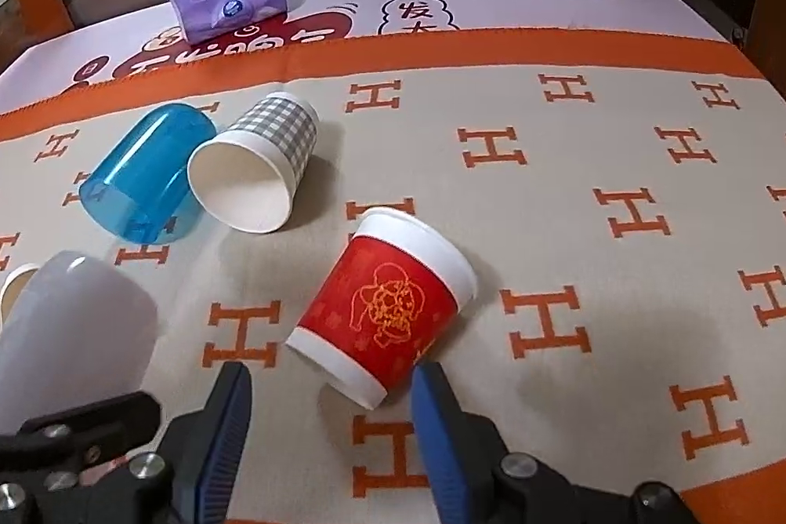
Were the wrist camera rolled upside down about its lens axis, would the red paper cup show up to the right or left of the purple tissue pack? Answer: Left.
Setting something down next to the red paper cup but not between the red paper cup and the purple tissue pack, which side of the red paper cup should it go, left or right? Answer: Right.
